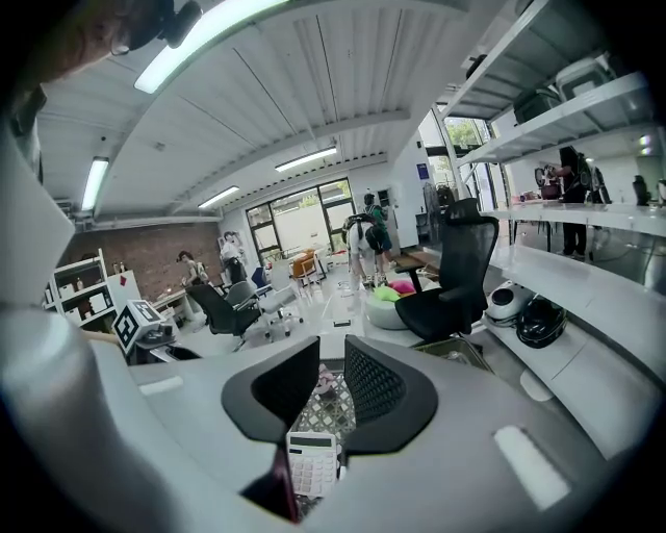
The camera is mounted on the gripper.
1. the depth at point (395, 373) in m?
0.06 m
2. How far from point (331, 252) is point (395, 373) in m?
4.59 m
3. Need the closer of point (296, 322) and point (331, 252) to the camera.
Point (296, 322)
